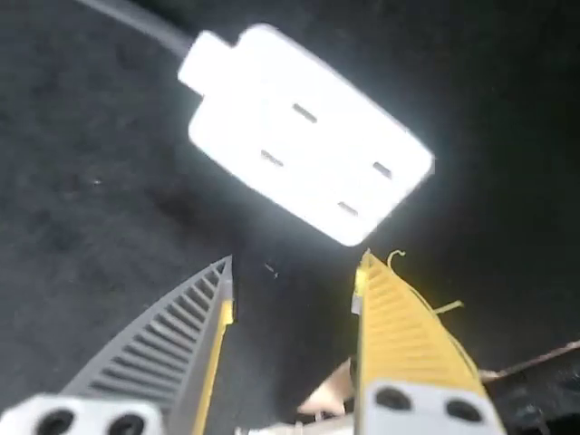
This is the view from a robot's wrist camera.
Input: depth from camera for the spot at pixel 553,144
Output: ~12 centimeters
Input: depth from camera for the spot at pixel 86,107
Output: ~10 centimeters
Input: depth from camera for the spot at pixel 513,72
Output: ~11 centimeters
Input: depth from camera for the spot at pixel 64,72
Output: ~10 centimeters
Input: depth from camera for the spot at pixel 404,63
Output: ~10 centimeters
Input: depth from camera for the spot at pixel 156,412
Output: ~7 centimeters
